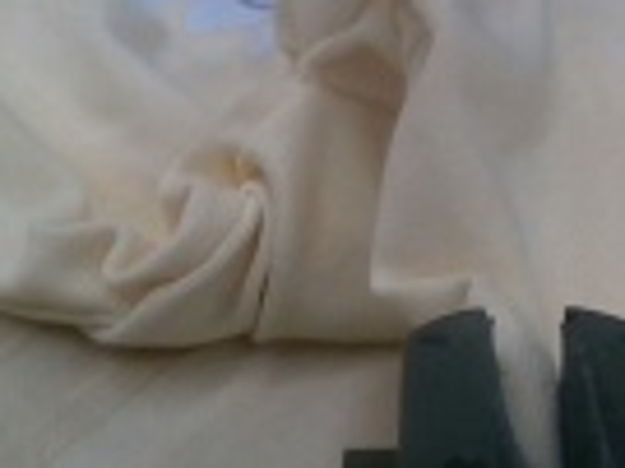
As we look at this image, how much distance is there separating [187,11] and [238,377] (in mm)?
80

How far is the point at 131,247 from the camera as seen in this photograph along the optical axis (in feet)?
0.462

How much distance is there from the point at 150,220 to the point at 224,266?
0.013 m

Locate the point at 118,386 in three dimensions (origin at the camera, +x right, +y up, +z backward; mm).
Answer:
(-28, -22, -147)

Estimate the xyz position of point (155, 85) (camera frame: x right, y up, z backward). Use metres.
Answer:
(-0.025, 0.024, -0.169)

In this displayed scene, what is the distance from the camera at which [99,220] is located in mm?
145

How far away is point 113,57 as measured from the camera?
0.174 metres

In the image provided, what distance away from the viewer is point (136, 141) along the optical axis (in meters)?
0.165

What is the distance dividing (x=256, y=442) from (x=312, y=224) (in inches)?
1.33

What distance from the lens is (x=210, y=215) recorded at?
140 millimetres

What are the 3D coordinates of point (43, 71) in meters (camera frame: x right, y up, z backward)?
(-0.045, 0.027, -0.178)

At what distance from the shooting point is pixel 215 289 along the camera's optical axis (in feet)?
0.466

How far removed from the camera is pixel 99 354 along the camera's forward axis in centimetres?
15.1

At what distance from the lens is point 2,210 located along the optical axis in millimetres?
154

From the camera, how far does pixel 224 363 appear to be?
0.493ft
